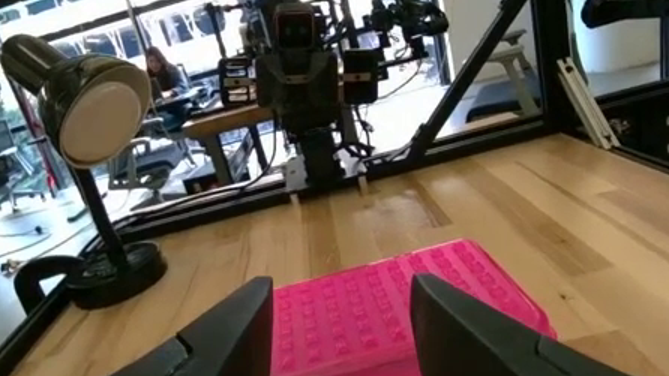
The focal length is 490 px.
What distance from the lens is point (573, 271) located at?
0.418 m

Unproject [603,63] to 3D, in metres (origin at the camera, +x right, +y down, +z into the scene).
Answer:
(1.801, -0.831, 3.422)

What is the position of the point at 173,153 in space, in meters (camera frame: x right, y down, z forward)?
(-1.131, -0.240, 3.349)

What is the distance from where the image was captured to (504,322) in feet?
0.263

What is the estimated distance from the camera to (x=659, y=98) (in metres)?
0.761

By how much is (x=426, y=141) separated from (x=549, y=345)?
2.331 ft

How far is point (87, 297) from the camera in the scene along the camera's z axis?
1.873ft

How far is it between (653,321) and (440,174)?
1.312 feet

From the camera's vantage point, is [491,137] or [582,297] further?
[491,137]

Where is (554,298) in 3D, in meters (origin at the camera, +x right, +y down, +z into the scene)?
(0.172, 0.088, 0.389)

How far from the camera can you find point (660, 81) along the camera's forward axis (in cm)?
79.6

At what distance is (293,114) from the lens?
2.244ft

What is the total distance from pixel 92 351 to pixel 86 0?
423.2 cm

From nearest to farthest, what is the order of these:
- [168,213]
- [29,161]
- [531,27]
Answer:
[531,27], [168,213], [29,161]

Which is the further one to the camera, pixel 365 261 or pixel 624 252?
pixel 365 261

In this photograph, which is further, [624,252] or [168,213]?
[168,213]

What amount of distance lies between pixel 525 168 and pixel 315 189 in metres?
0.298

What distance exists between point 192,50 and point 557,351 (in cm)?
418.5

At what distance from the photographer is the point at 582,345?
0.335 metres

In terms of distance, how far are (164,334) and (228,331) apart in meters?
0.446

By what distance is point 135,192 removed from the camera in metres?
3.213

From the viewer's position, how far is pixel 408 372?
0.906 ft

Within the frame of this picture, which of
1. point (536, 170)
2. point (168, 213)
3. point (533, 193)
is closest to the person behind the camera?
point (533, 193)
